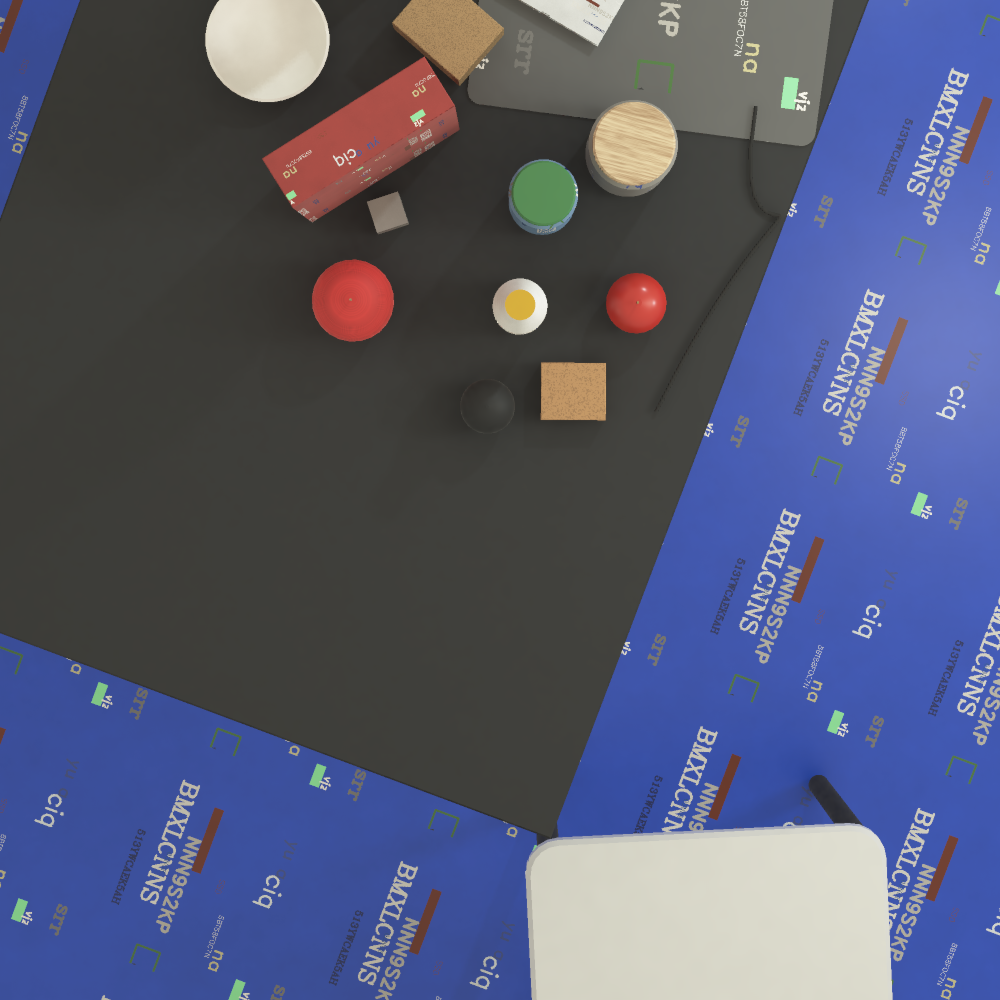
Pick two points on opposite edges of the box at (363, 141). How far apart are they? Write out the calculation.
Actual span ≈ 18.0 cm
Edge pixels: (283, 192), (445, 91)
Span in pixels = √((445 − 283)² + (192 − 91)²) = 191 px
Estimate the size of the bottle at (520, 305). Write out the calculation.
Actual span ≈ 5.5 cm
Edge pixels: (520, 279), (520, 334)
Span in pixels = 334 − 279 = 55 px
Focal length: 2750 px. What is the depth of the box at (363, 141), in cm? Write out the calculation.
Distance from the camera = focal length × actual span / span in pixels = 2750 × 18.0 / 191 = 259.2 cm
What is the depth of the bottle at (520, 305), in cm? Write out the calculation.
Distance from the camera = focal length × actual span / span in pixels = 2750 × 5.5 / 55 = 275.0 cm
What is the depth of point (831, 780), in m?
3.81
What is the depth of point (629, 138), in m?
2.71
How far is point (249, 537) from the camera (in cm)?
287.1
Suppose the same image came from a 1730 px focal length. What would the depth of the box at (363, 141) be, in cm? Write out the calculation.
Distance from the camera = focal length × actual span / span in pixels = 1730 × 18.0 / 191 = 163.0 cm
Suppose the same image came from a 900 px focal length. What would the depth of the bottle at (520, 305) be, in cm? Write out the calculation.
Distance from the camera = focal length × actual span / span in pixels = 900 × 5.5 / 55 = 90.0 cm
